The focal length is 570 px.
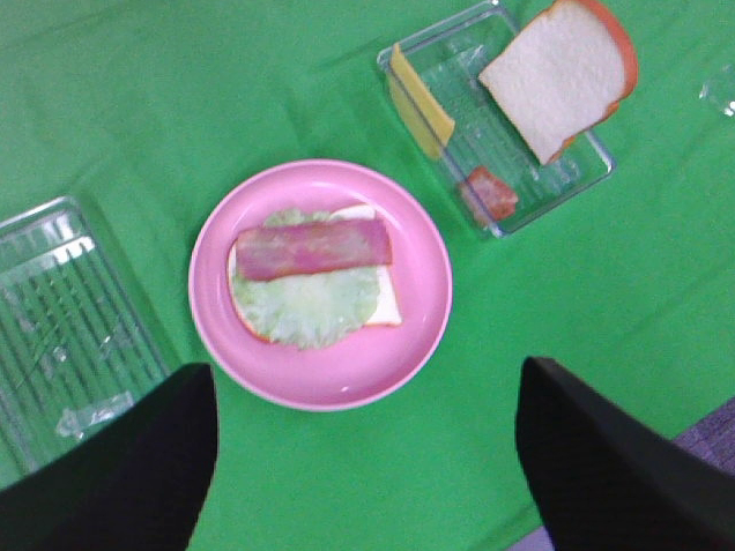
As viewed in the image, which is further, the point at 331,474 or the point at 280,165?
the point at 280,165

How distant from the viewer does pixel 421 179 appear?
0.523m

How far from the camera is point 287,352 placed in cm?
46.5

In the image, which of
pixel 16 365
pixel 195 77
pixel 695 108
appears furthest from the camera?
pixel 695 108

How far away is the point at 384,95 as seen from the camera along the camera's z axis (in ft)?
1.751

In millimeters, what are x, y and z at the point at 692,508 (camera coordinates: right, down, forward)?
(38, 27, 68)

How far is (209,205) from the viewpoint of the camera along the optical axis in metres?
0.483

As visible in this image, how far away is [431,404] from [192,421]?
15.66 inches

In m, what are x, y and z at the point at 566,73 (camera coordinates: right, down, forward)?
(0.166, -0.169, 0.473)

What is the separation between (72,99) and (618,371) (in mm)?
533

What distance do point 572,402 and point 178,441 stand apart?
0.067 meters

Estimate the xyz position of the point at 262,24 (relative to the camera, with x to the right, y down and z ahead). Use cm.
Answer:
(-9.8, -23.5, 52.7)

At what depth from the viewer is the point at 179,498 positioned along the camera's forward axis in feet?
0.327

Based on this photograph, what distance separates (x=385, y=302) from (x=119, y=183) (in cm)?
24.3

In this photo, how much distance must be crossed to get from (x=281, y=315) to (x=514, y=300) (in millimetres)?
211

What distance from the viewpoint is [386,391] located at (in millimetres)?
450

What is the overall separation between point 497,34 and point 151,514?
578 mm

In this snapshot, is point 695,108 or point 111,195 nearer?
point 111,195

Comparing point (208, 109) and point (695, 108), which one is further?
point (695, 108)

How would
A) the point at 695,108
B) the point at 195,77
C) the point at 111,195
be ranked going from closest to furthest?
the point at 111,195 < the point at 195,77 < the point at 695,108

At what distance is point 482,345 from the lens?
502 millimetres

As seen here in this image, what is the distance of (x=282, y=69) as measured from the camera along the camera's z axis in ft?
1.710

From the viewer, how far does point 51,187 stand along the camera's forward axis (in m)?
0.464
